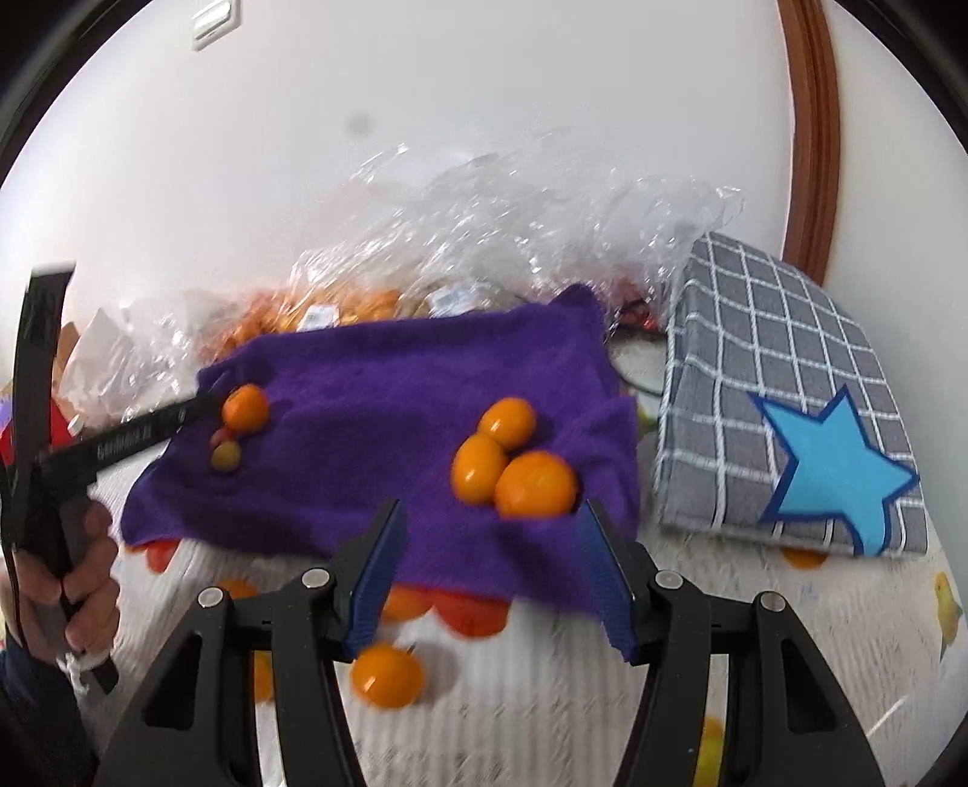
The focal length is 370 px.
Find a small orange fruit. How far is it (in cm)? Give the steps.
Pixel: (509, 422)
Endpoints: (489, 408), (532, 435)
Span in pixels = √((532 − 489)² + (435 − 408)²) = 51 px
Real span ≈ 3.1 cm
Distance from the camera = focal length × real span / span in pixels = 370 × 3.1 / 51 = 22.5 cm
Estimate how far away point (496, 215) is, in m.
0.347
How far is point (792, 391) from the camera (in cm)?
22.1
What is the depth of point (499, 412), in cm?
23.1
